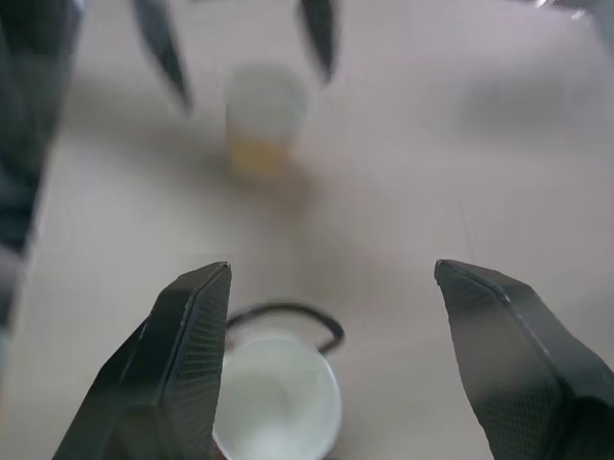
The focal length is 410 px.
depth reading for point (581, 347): 6.5 centimeters
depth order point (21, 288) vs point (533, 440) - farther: Point (21, 288)
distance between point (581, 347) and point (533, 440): 1.7 centimeters
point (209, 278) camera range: 8.5 centimeters
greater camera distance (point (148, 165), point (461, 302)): Point (148, 165)
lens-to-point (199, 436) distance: 7.0 centimeters
